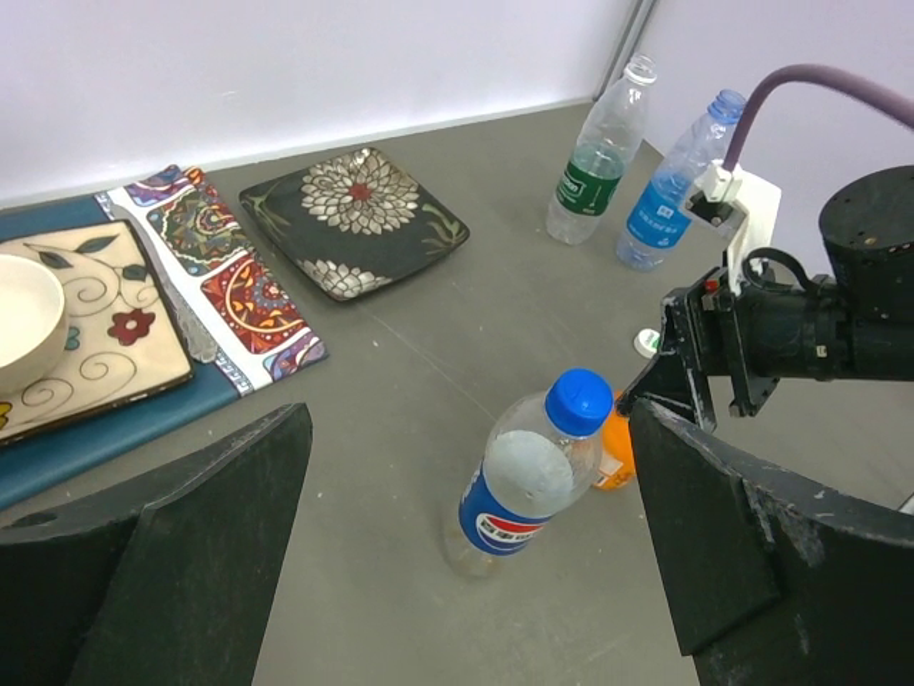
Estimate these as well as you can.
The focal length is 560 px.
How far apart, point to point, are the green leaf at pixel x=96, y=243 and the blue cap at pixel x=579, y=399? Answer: My estimate is 50.3 centimeters.
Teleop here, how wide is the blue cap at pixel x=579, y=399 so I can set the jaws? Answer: Probably around 2.9 centimeters.
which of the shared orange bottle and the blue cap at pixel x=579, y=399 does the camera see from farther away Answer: Probably the shared orange bottle.
